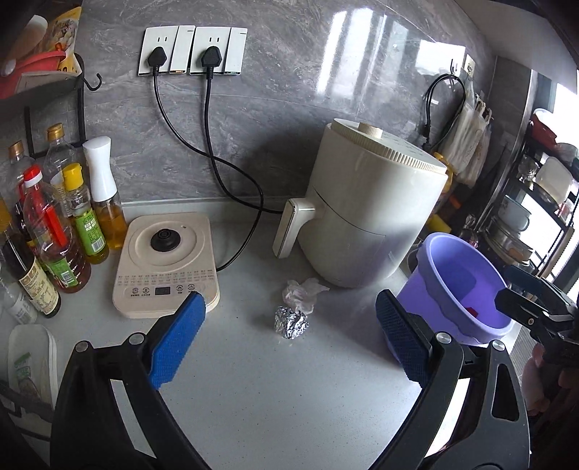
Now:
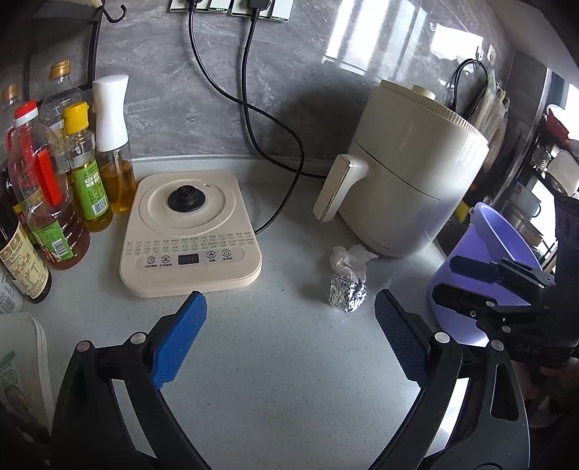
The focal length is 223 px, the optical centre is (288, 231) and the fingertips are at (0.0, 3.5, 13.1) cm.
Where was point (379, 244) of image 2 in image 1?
[333, 277]
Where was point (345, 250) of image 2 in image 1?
[298, 283]
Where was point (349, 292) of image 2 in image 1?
[288, 322]
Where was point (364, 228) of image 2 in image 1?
[319, 263]
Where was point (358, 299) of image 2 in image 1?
[296, 328]
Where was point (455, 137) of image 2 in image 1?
[397, 177]
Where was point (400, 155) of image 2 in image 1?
[346, 197]
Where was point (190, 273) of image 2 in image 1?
[164, 301]
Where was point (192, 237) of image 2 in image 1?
[167, 273]
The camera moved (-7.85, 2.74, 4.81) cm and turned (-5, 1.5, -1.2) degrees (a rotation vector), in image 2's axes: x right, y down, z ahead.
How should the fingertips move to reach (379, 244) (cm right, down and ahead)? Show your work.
Match in image 1: (333, 277)
Lens distortion: too large to triangulate
Depth ≈ 33.1 cm
Right of the camera ≈ 14.3 cm
Down from the camera ≈ 1.9 cm
Offset = (right, down, depth) - fingertips = (14.3, 1.9, 33.1) - (0.0, 3.5, 13.1) = (14.3, -1.6, 20.0) cm
Is that point where the fingertips would close? no
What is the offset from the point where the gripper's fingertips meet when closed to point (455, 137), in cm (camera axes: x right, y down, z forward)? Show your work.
Match in image 1: (397, 177)
Lens distortion: too large to triangulate
Depth ≈ 20.0 cm
Right of the camera ≈ 20.7 cm
Down from the camera ≈ -11.7 cm
Offset = (right, down, depth) - fingertips = (20.7, -11.7, 20.0) - (0.0, 3.5, 13.1) = (20.7, -15.2, 6.9) cm
Is that point where the fingertips would close? no
